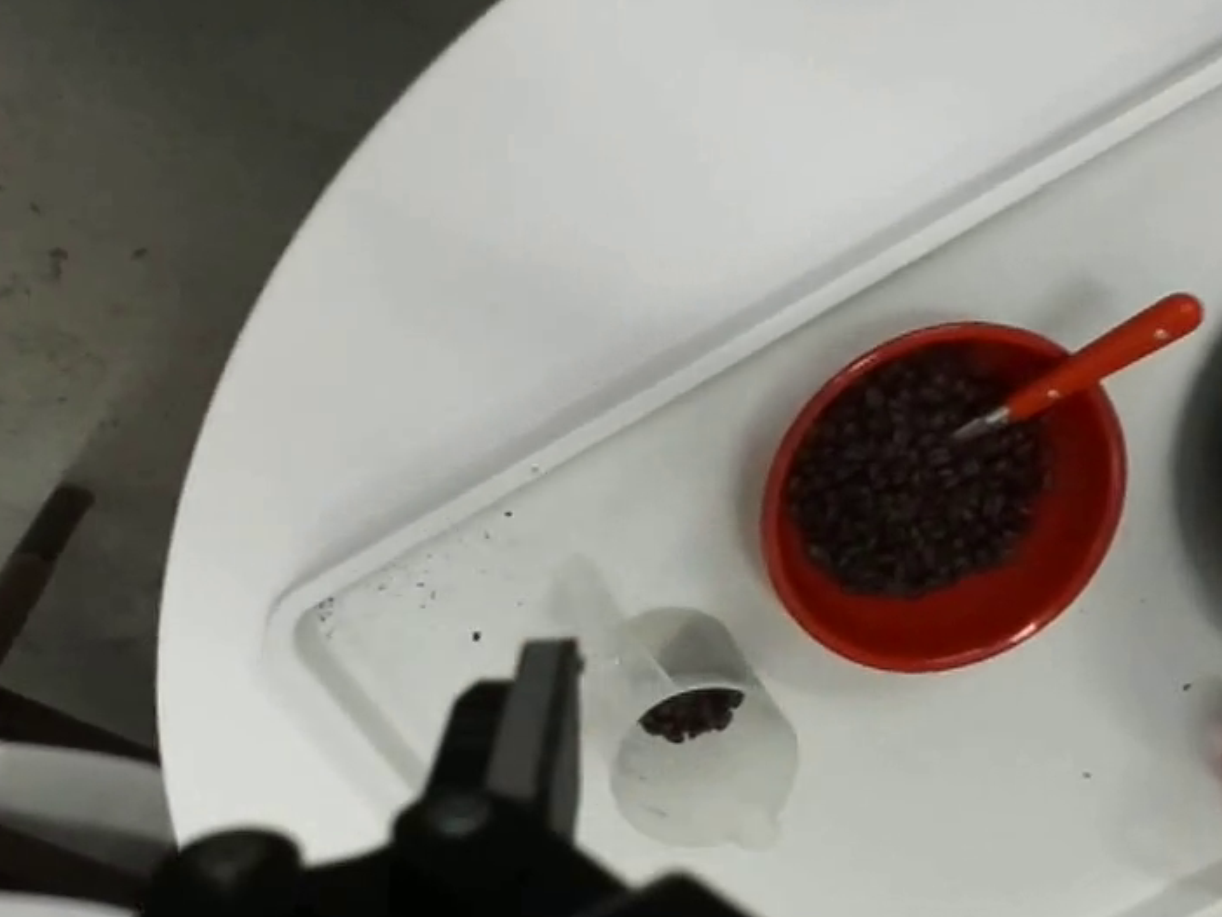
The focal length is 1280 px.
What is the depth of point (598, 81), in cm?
50.8
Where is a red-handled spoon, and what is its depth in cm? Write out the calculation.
Position in the image: (1109, 354)
Opposite edges: (959, 437), (1200, 303)
Size in the image = sqrt((1200 - 959)^2 + (437 - 303)^2) = 276 px
True size ≈ 11.7 cm
Distance from the camera = focal length * true size / size in the image = 1280 * 11.7 / 276 = 54.3 cm
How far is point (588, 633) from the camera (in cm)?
60.5
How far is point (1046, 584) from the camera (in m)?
0.583
